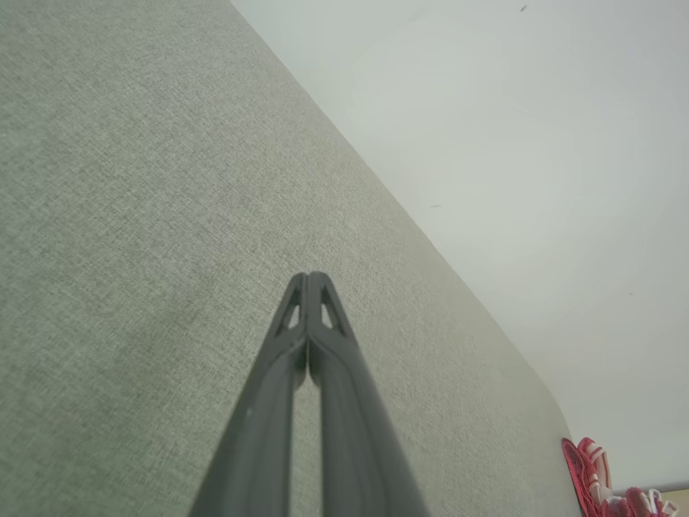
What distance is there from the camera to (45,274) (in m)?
0.108

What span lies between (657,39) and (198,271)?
659 mm

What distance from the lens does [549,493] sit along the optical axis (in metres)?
0.376

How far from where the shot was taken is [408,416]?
0.765 feet

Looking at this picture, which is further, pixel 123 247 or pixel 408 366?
pixel 408 366

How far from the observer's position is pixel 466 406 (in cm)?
30.7

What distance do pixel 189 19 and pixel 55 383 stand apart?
279mm

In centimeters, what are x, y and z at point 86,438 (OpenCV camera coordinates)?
(-8.5, 6.0, 10.1)

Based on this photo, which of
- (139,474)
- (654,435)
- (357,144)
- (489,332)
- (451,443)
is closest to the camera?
(139,474)

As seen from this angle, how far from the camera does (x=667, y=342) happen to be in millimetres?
775

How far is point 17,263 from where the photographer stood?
0.103 metres

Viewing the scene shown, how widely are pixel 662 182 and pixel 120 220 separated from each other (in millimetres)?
764

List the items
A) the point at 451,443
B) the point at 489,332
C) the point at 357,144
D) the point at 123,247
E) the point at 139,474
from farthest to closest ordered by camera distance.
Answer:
1. the point at 357,144
2. the point at 489,332
3. the point at 451,443
4. the point at 123,247
5. the point at 139,474

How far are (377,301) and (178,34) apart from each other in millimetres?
240

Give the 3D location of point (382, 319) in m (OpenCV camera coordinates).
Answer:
(0.028, 0.045, 0.261)

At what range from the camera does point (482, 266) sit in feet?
2.371

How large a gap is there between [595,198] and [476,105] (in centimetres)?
26.5

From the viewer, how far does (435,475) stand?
23.0 cm

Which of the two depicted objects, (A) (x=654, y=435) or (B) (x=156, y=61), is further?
(A) (x=654, y=435)

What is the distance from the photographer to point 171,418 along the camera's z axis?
0.122 metres

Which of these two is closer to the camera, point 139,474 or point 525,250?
point 139,474

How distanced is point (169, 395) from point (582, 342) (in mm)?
913

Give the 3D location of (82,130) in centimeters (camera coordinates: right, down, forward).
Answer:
(-11.5, -5.7, 14.0)
